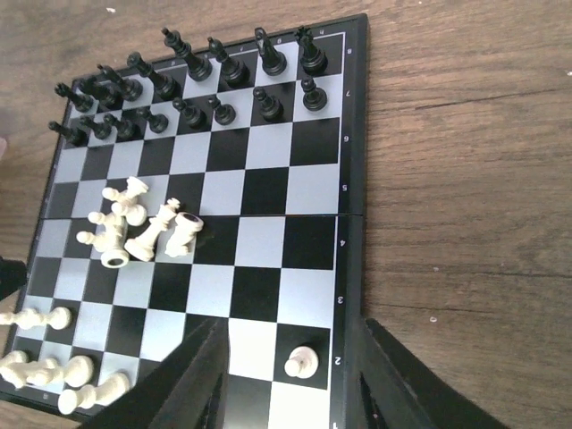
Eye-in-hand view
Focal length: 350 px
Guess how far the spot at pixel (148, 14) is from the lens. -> 345 millimeters.
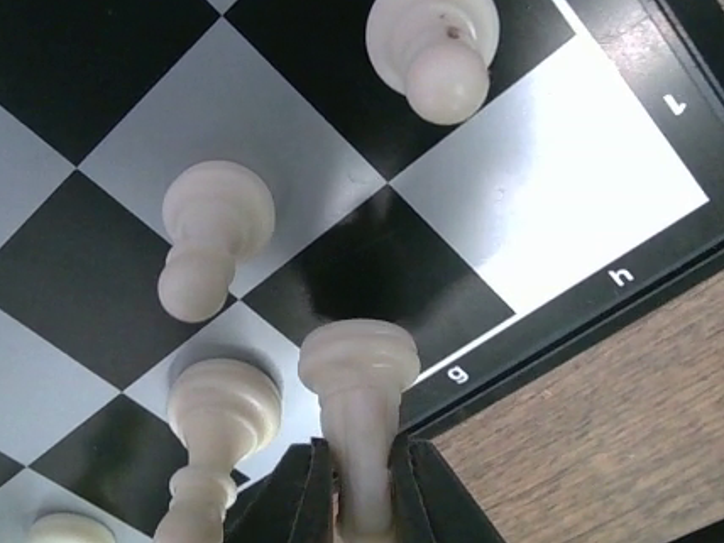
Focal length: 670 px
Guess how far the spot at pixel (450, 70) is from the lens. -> 62 millimeters.
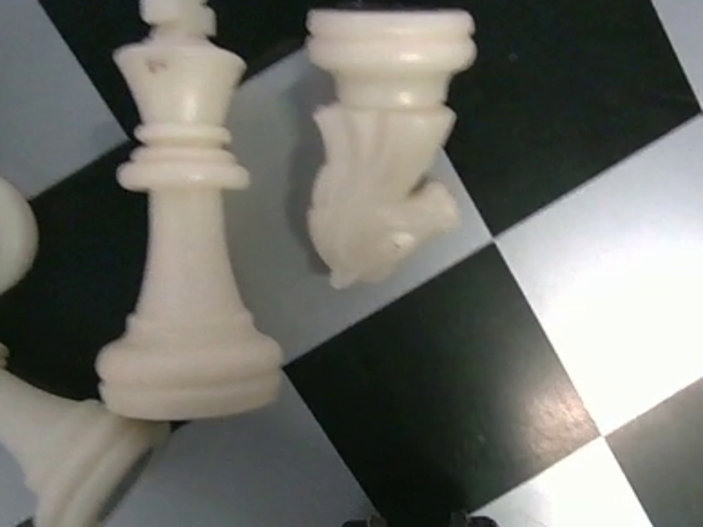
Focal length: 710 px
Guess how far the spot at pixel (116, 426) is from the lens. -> 78 millimeters.
